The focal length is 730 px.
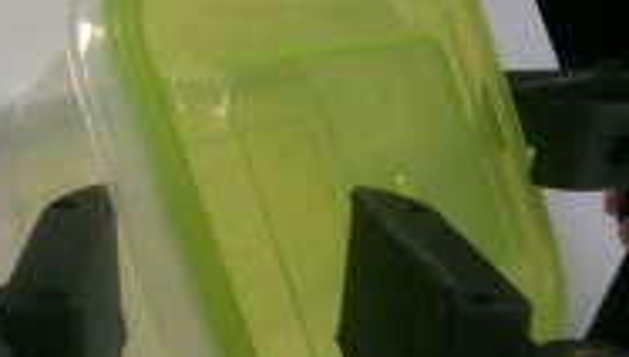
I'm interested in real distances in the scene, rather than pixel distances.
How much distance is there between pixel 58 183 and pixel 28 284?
0.216 ft

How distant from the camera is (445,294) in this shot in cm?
8.2

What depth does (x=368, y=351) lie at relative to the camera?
0.333ft

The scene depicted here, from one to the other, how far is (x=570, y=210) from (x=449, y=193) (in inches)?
9.85

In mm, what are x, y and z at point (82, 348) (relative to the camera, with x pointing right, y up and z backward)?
(-24, -18, -73)

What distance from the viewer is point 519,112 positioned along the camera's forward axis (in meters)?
0.232

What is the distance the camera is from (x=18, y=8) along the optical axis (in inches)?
5.73

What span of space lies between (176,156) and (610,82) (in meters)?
0.195

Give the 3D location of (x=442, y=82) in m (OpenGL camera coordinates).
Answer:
(0.032, 0.024, -0.204)

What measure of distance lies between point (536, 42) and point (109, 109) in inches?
16.05

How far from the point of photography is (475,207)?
20.5 cm

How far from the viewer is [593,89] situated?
247 mm

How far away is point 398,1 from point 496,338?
0.131 meters

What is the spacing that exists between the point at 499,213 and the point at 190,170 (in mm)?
135

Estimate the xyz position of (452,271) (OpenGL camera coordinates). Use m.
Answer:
(0.015, -0.011, -0.087)

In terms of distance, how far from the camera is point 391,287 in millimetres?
95

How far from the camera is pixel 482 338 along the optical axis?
8.0 cm

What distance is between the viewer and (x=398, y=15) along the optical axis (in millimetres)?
196
